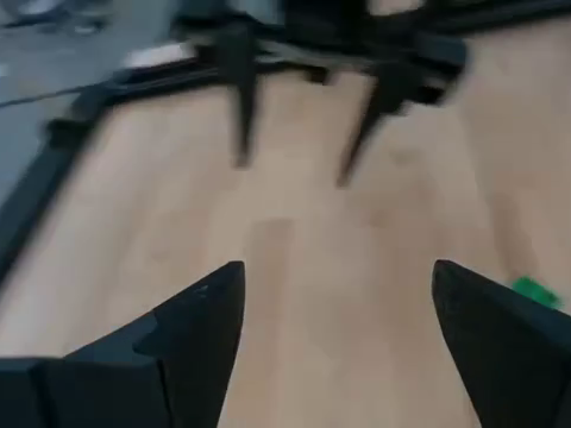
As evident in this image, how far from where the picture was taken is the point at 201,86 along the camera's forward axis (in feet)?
2.04

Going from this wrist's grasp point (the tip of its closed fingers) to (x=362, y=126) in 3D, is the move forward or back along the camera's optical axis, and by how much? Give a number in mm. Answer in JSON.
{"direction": "forward", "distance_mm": 126}

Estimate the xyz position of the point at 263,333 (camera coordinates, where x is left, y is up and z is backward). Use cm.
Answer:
(1.9, -10.3, -33.3)

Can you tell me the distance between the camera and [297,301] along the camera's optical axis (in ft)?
1.12

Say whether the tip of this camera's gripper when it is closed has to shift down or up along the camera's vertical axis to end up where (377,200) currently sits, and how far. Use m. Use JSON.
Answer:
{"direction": "up", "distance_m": 0.034}

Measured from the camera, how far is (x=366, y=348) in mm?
297

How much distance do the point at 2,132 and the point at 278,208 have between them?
307.9 centimetres

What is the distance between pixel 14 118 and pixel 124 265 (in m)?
3.06

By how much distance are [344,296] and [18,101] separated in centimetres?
347.9

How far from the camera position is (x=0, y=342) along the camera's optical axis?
41.7cm

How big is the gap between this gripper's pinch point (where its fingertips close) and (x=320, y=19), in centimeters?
18.4

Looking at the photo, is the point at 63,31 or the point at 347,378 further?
the point at 63,31

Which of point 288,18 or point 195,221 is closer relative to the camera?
point 288,18

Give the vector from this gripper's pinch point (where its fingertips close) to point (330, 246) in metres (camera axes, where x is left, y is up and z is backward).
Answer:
(-0.027, -0.011, -0.257)

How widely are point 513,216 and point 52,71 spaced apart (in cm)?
369.4

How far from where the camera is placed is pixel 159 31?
3.06 meters

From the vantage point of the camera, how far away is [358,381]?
0.935 ft

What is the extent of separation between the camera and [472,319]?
0.275ft

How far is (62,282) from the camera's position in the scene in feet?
1.46

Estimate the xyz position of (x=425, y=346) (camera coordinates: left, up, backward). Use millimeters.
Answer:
(-106, -101, -285)

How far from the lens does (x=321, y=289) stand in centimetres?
34.1

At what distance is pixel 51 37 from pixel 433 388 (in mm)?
4480

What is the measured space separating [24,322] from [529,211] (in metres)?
0.52

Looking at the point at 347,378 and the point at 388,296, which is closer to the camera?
the point at 347,378

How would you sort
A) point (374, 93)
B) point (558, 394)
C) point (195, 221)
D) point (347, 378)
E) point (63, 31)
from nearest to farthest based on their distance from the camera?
point (558, 394) → point (374, 93) → point (347, 378) → point (195, 221) → point (63, 31)

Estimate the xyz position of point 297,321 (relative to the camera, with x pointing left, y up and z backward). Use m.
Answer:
(-0.011, -0.092, -0.329)

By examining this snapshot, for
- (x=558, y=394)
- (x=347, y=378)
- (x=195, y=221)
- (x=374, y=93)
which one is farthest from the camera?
(x=195, y=221)
